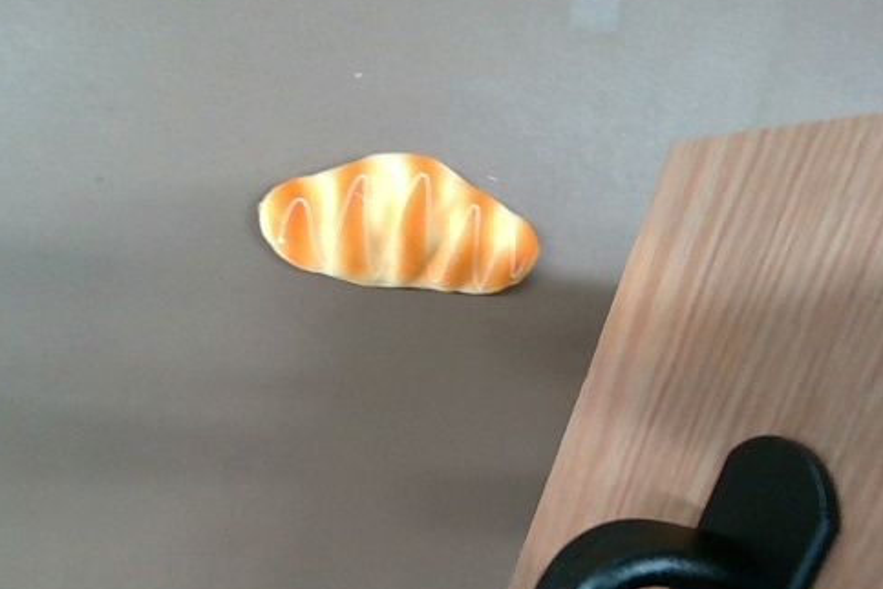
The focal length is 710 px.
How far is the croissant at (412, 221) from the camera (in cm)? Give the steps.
Physical size ≈ 13.1 cm
Edge pixels: (260, 210), (533, 230)
Apparent size = √((533 - 260)² + (230 - 210)²) = 274 px
Distance = focal length · physical size / apparent size = 710 · 13.1 / 274 = 33.9 cm
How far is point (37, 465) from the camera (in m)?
0.384
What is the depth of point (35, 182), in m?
0.343
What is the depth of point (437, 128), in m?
0.347
